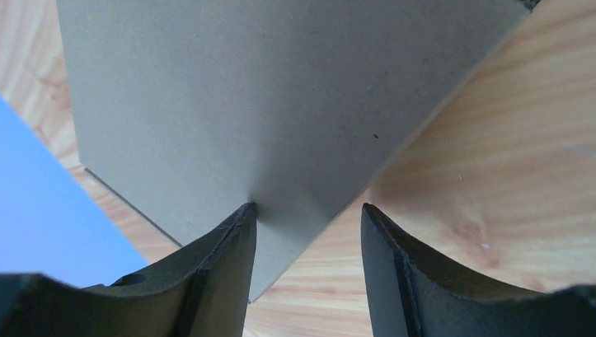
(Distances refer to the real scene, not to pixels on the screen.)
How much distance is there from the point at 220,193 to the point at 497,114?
0.111m

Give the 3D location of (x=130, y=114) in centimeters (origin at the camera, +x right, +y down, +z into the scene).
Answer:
(-7.1, -2.3, 15.4)

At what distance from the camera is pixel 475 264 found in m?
0.145

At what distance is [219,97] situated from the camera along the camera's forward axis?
0.122 meters

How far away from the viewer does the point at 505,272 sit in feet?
0.457

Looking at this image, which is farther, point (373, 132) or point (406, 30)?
point (373, 132)

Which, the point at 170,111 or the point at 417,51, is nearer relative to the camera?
the point at 417,51

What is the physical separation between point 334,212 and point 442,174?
4.2 cm

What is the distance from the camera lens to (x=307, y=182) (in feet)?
0.420

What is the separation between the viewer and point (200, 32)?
4.31 inches

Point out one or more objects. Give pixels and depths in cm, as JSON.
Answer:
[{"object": "paper box", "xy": [269, 73], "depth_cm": 10.6}]

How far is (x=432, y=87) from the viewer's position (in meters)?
0.087

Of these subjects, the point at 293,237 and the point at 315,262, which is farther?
the point at 315,262

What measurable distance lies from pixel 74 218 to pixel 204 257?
338 mm

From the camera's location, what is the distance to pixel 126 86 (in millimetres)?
143

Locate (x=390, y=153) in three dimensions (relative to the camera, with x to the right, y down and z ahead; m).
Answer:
(0.027, -0.004, 0.105)

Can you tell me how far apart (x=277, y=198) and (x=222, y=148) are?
28 mm

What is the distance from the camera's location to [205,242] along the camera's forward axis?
99 mm
